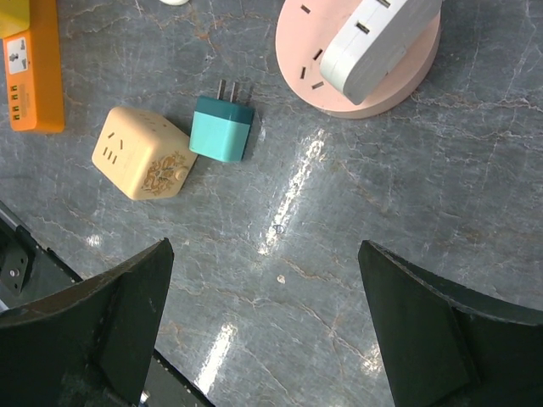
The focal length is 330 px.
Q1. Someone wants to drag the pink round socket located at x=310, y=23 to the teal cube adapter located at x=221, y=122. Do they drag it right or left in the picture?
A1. left

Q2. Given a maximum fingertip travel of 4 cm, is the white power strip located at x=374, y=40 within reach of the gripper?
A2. No.

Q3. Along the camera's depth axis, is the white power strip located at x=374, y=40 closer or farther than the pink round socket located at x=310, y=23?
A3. closer

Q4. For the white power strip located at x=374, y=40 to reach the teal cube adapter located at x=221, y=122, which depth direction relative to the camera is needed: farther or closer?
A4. farther

